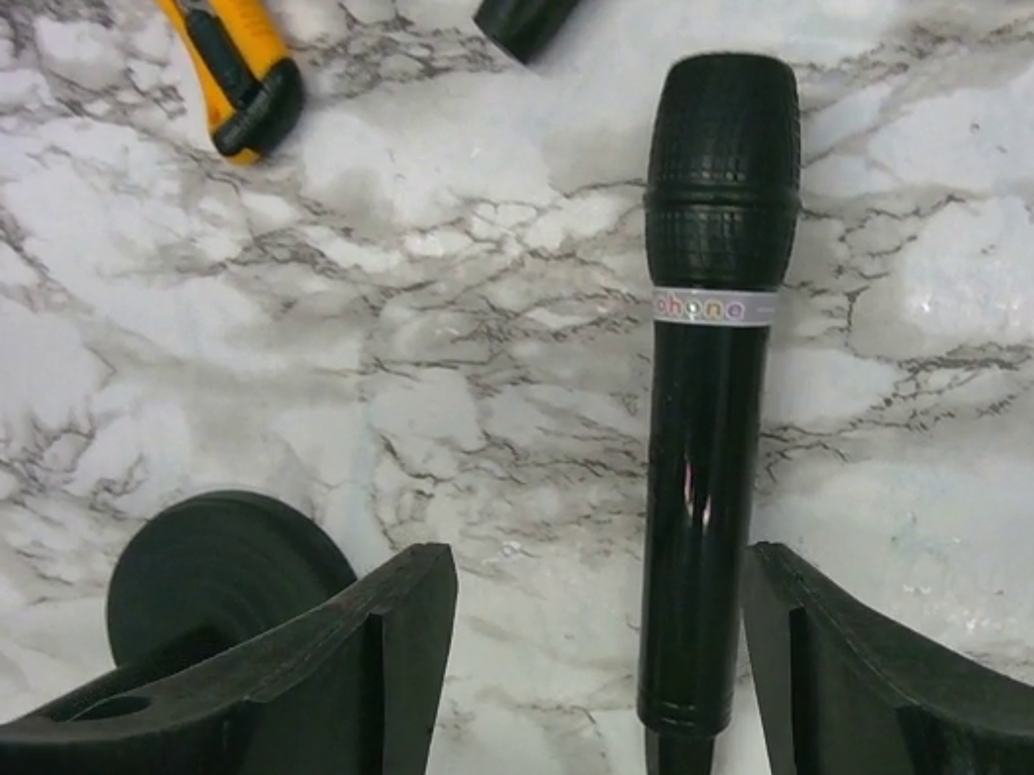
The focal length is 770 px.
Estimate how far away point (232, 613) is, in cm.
28.7
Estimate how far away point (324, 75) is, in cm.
26.4
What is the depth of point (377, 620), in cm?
10.2
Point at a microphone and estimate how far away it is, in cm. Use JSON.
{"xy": [723, 191], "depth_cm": 20.2}
